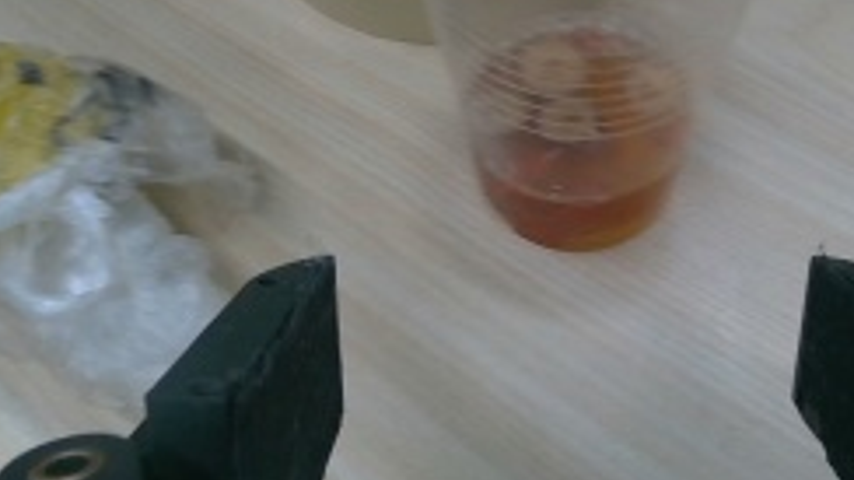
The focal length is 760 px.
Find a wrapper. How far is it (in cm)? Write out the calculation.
Pixel: (68, 211)
Opposite edges: (0, 333), (129, 69)
Apparent size = sqrt((129 - 0)^2 + (333 - 69)^2) = 294 px
True size: about 6.3 cm
Depth = focal length * true size / apparent size = 760 * 6.3 / 294 = 16.3 cm
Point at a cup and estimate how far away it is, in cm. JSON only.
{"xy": [586, 47], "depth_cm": 11.8}
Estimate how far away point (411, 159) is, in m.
0.200
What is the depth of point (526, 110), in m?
0.135
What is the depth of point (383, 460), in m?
0.162
